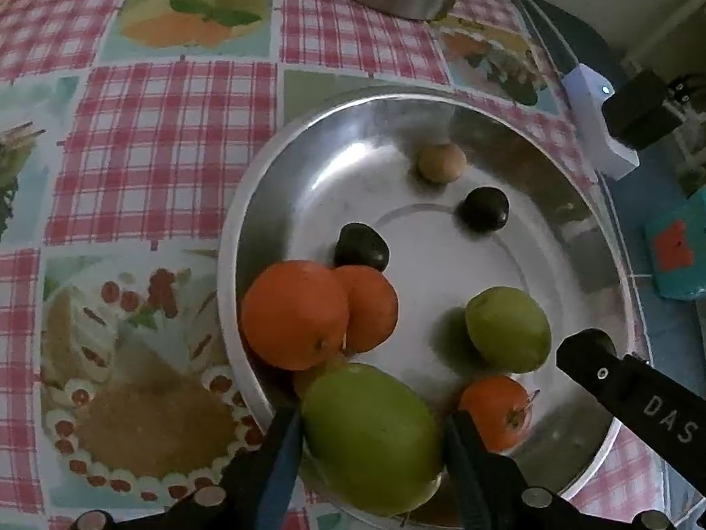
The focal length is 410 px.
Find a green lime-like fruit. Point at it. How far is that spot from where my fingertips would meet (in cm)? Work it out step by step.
Where the fingertips would meet: at (367, 417), depth ~ 13.1 cm
Green lime-like fruit: at (374, 441), depth ~ 10.6 cm
Forward = object depth - fingertip depth = 10.6 - 13.1 = -2.5 cm
Right of the fingertips ~ 0.2 cm
Down from the fingertips ~ 0.0 cm
Distance = sqrt(forward**2 + right**2 + down**2) = sqrt((-2.5)**2 + 0.2**2 + 0.0**2) = 2.5 cm
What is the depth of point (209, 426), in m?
0.16
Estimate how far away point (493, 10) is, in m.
0.32
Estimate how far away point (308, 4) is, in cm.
24.0
